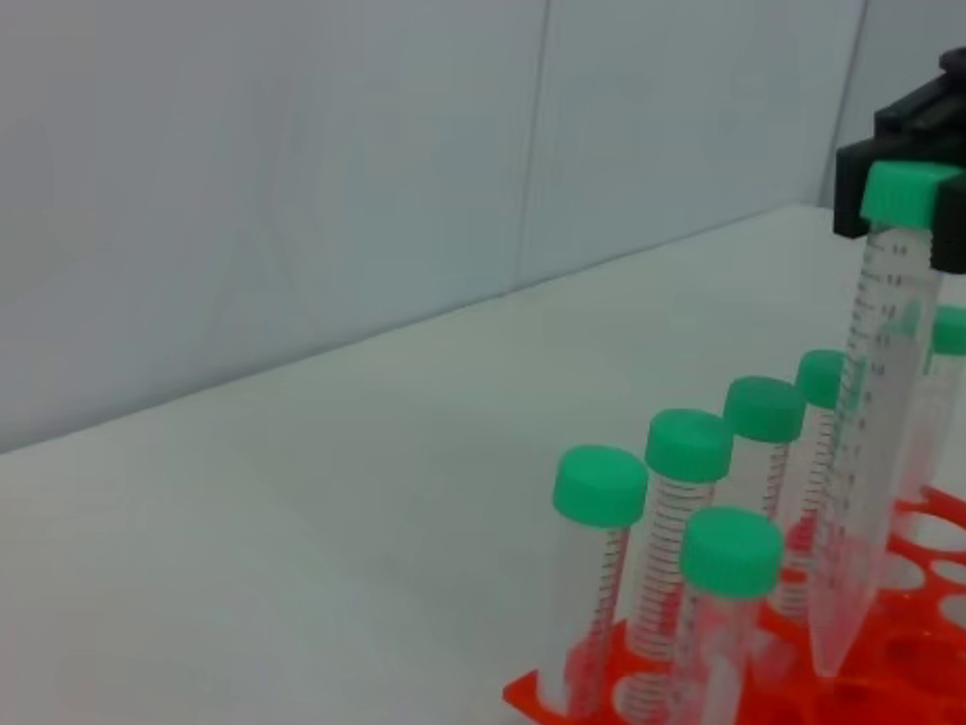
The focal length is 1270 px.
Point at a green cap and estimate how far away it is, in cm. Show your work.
Location: (734, 545)
Edge pixels: (683, 544), (780, 560)
Span in the image = √((780 - 683)² + (560 - 544)²) = 98 px
True span ≈ 2.0 cm
Distance from the camera = focal length · true span / span in the image = 1270 · 2.0 / 98 = 25.9 cm
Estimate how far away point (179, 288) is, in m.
0.544
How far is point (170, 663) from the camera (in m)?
0.394
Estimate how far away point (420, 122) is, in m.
0.619
